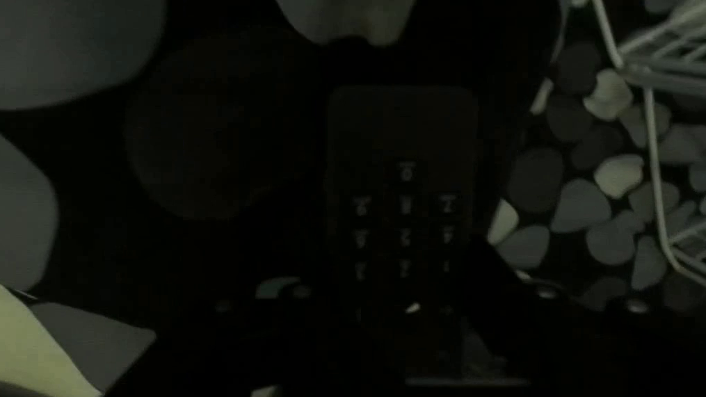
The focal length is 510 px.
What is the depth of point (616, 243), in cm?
44.4
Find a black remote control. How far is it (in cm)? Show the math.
Position in the image: (400, 170)
Endpoints: (327, 228), (468, 233)
Size in the image = √((468 − 327)² + (233 − 228)²) = 141 px
Actual size ≈ 4.1 cm
Depth = focal length × actual size ÷ size in the image = 510 × 4.1 ÷ 141 = 14.8 cm
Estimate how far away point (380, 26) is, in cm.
28.2
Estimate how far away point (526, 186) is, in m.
0.411
